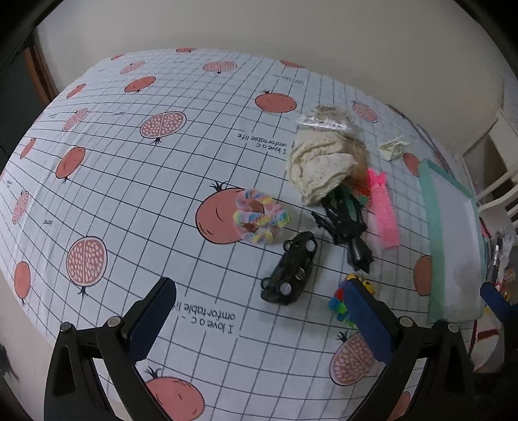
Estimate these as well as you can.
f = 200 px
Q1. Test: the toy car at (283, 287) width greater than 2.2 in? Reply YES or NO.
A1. NO

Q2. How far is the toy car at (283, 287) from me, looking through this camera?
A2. 6.0 in

